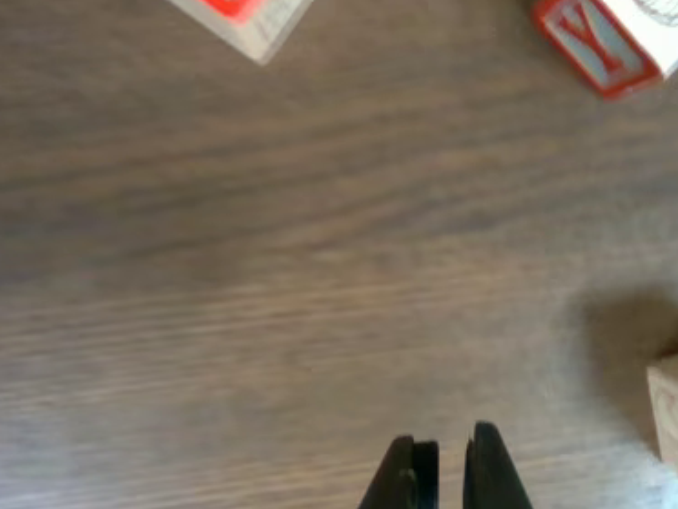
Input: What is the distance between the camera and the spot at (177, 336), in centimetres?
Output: 15.4
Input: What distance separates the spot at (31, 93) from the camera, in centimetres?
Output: 15.3
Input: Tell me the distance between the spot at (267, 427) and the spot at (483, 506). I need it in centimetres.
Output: 9.1
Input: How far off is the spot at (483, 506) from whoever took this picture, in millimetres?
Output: 71
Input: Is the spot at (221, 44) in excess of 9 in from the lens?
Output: No.
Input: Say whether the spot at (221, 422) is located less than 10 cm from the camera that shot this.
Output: No.
